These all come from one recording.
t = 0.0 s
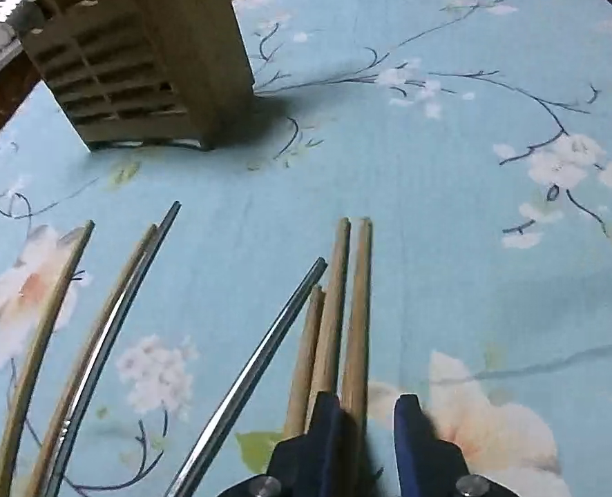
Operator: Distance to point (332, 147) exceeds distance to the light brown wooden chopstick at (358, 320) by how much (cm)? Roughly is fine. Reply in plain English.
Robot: In this image, point (332, 147) is behind the light brown wooden chopstick at (358, 320) by roughly 7 cm.
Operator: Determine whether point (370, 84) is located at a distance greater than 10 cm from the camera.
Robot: Yes
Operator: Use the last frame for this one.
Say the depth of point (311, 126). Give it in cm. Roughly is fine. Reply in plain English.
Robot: Point (311, 126) appears at a camera distance of 23 cm.
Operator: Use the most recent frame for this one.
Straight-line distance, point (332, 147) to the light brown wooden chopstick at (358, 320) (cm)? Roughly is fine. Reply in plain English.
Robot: The 3D distance between point (332, 147) and the light brown wooden chopstick at (358, 320) comes to 10 cm.
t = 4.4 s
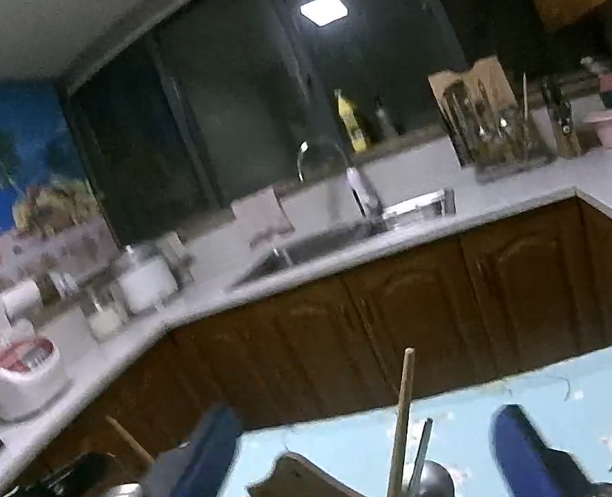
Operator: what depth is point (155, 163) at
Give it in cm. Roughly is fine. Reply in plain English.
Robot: Along the camera's viewing axis, point (155, 163) is 217 cm out.
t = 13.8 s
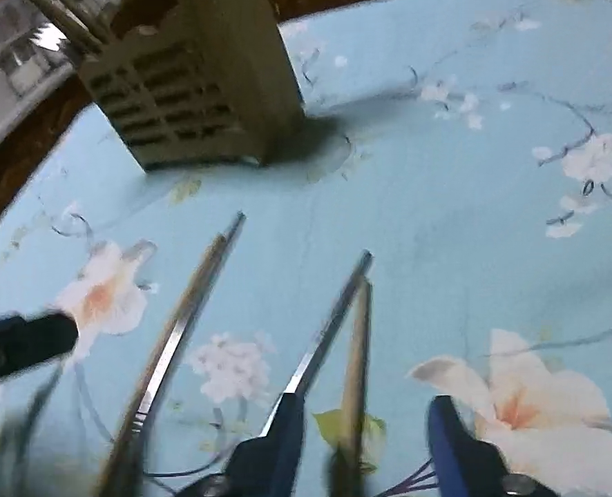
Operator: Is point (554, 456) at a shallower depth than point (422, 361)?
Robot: Yes
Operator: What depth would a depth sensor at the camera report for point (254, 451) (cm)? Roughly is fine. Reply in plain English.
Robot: The depth at point (254, 451) is 9 cm.
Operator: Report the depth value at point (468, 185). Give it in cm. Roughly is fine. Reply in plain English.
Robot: The range from the camera to point (468, 185) is 19 cm.
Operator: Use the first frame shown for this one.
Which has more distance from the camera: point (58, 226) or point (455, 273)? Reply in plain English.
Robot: Between point (58, 226) and point (455, 273), the one that lies farther from the camera is point (58, 226).
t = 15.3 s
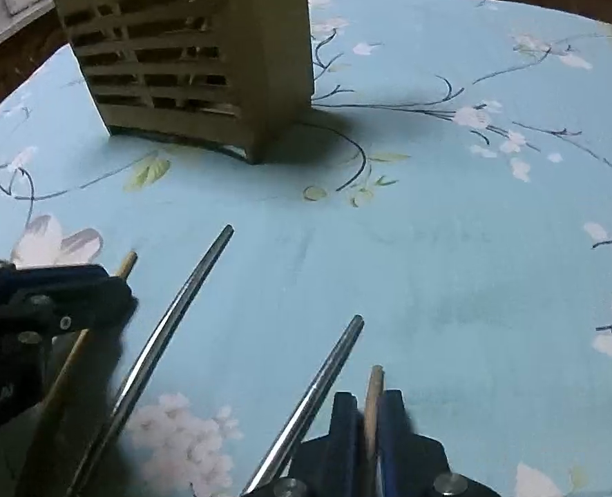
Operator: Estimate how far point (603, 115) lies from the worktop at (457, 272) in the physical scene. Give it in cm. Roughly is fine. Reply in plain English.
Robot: As the crow flies, the worktop at (457, 272) to point (603, 115) is 18 cm.
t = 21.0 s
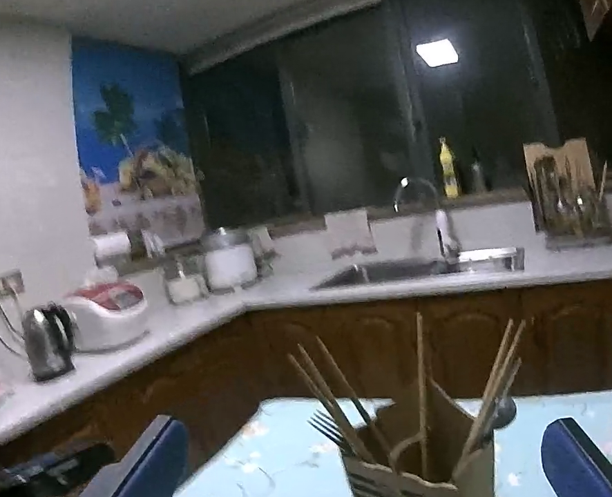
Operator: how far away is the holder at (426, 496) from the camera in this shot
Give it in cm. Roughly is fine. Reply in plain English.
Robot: In this image, the depth of the holder at (426, 496) is roughly 33 cm.
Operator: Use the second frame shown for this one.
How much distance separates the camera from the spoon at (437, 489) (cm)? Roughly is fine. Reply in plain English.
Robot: The spoon at (437, 489) lies at roughly 18 cm from the camera.
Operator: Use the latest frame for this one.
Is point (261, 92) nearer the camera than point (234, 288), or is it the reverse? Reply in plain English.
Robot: Of point (234, 288) and point (261, 92), the one nearer the lens is point (234, 288).
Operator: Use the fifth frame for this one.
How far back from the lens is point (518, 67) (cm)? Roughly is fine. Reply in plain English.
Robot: The z-distance from the camera to point (518, 67) is 170 cm.
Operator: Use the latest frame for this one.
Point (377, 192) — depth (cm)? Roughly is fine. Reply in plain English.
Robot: Along the camera's viewing axis, point (377, 192) is 212 cm out.
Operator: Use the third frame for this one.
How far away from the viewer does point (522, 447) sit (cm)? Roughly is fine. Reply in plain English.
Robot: The picture puts point (522, 447) at a depth of 11 cm.
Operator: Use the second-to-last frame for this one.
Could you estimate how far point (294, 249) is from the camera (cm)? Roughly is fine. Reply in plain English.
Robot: Measured from the camera, point (294, 249) is 17 cm away.
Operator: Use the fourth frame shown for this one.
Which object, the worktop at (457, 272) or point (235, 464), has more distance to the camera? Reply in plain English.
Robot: Between the worktop at (457, 272) and point (235, 464), the one lying at greater depth is the worktop at (457, 272).
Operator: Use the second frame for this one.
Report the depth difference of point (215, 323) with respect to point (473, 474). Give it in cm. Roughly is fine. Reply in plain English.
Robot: The difference in camera distance, point (215, 323) minus point (473, 474), is 109 cm.
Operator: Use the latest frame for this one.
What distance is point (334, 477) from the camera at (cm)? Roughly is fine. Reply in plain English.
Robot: The distance from the camera to point (334, 477) is 54 cm.
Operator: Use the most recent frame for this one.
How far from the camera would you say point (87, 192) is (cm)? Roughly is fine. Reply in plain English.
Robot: The distance from the camera to point (87, 192) is 187 cm.
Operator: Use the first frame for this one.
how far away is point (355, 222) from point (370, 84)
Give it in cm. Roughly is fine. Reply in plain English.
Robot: The real-world distance between point (370, 84) and point (355, 222) is approximately 12 cm.
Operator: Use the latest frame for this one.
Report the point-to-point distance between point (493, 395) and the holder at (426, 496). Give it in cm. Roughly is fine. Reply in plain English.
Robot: Point (493, 395) and the holder at (426, 496) sit about 11 cm from each other.
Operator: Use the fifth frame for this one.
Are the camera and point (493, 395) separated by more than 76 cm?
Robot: No
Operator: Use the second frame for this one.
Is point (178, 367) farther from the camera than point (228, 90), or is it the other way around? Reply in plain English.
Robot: Comparing point (178, 367) with point (228, 90), the object at greater depth is point (228, 90).
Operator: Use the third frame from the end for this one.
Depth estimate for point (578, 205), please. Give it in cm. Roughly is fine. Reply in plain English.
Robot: Seen from the camera, point (578, 205) lies at a depth of 16 cm.
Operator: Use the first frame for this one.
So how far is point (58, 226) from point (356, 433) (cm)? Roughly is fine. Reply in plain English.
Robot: Between point (58, 226) and point (356, 433), the distance is 24 cm.
